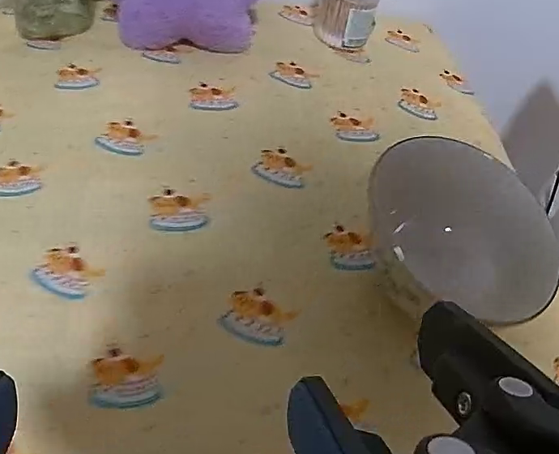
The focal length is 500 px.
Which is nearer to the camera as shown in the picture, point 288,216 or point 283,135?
point 288,216

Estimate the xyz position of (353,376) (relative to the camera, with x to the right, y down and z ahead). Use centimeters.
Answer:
(4.4, 8.2, 27.1)

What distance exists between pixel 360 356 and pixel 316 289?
0.05 meters

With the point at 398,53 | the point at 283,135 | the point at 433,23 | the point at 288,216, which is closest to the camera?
the point at 288,216

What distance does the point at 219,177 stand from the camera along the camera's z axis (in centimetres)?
33.9

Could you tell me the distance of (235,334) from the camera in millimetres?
273

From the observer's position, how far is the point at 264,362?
0.27 metres

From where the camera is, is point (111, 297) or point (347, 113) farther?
point (347, 113)

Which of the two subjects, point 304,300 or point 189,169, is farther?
point 189,169

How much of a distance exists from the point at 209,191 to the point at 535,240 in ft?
0.71

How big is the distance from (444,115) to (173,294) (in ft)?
0.97

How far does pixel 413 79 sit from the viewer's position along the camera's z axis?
45.8 cm

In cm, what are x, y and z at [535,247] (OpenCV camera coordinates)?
(16.0, 1.0, 27.8)

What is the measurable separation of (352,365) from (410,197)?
4.11 inches

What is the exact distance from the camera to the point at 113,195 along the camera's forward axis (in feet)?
1.03

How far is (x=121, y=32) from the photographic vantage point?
409mm

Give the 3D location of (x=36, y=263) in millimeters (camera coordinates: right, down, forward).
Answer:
(-145, 21, 273)

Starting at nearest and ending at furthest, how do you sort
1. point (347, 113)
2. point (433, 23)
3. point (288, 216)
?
point (288, 216) < point (347, 113) < point (433, 23)

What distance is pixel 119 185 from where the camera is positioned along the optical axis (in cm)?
32.0

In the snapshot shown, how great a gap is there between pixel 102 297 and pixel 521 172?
772 mm

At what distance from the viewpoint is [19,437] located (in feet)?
0.69

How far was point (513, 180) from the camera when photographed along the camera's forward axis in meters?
0.30

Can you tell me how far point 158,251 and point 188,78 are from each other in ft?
0.57
